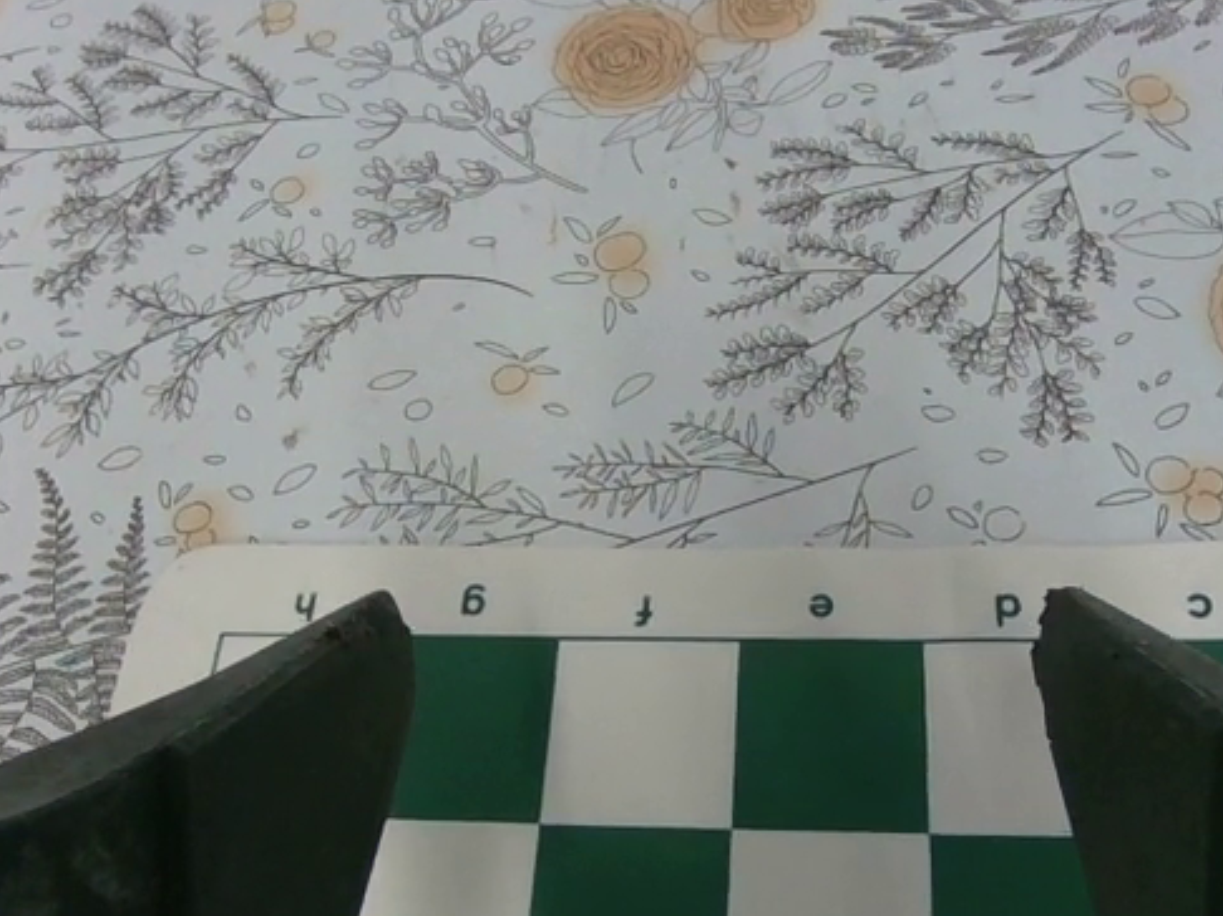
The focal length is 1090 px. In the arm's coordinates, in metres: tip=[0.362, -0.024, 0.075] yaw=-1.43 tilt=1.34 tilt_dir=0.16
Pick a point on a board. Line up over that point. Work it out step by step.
Board: at (728, 866)
Spot straight below the gripper: (761, 736)
Offset right in the picture ~ -0.006 m
Offset up in the picture ~ -0.024 m
Picture right, in the arm's axes = (cos(yaw), sin(yaw)) = (cos(-1.43), sin(-1.43)) = (0.140, -0.990)
Picture up, in the arm's axes = (-sin(yaw), cos(yaw)) = (0.990, 0.140)
Move = offset right * picture right + offset up * picture up = -0.006 * (0.140, -0.990) + (-0.024) * (0.990, 0.140) = (-0.025, 0.003) m
New position = tip + move = (0.362, -0.024) + (-0.025, 0.003) = (0.337, -0.021) m
Length of the move = sqrt((-0.025)**2 + 0.003**2) = 0.025 m
Lined up before moving (within 0.02 m)? 0.025 >= 0.02, so no
